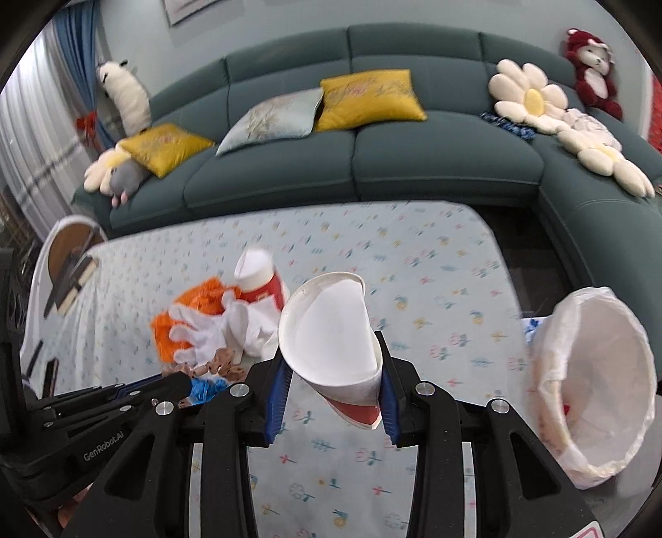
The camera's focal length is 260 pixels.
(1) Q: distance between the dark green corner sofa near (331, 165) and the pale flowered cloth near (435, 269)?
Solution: 23.2 in
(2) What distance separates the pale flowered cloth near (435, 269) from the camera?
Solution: 13.0 in
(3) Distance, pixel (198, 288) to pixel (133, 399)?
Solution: 11.2 in
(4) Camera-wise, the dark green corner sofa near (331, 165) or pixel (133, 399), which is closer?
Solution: pixel (133, 399)
